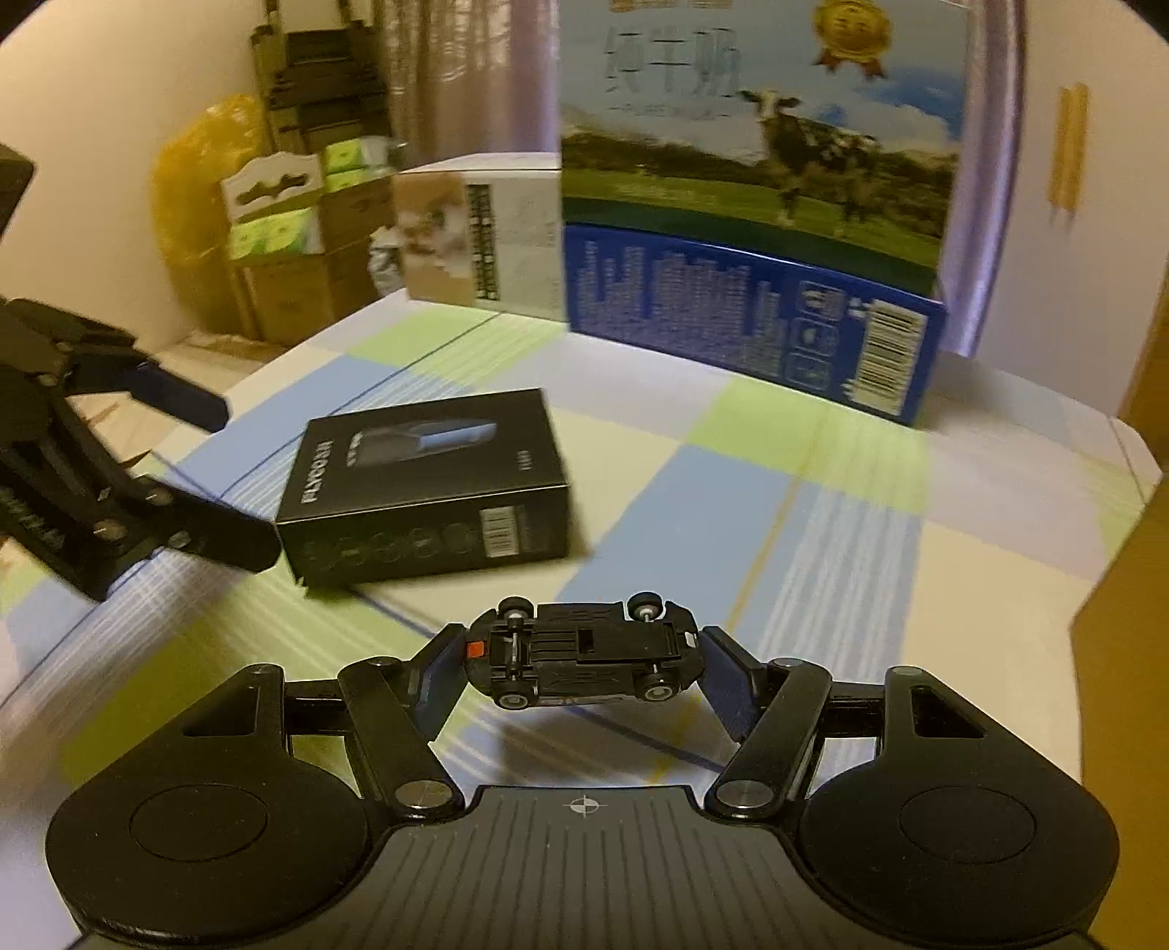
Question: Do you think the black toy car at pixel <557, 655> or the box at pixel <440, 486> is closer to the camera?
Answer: the black toy car

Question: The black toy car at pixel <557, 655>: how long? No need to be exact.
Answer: about 6 cm

